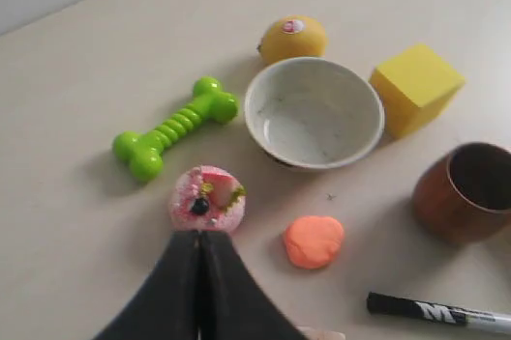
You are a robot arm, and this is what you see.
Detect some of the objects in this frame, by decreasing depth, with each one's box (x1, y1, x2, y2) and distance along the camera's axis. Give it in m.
1. white bowl: [244, 57, 384, 170]; 0.498 m
2. yellow toy ball: [257, 15, 328, 65]; 0.497 m
3. yellow block: [370, 43, 465, 138]; 0.453 m
4. green bone toy: [112, 77, 238, 183]; 0.453 m
5. orange clay lump: [284, 215, 345, 269]; 0.417 m
6. pink donut toy: [168, 165, 246, 233]; 0.409 m
7. black marker: [367, 293, 511, 334]; 0.396 m
8. brown cup: [412, 143, 511, 244]; 0.370 m

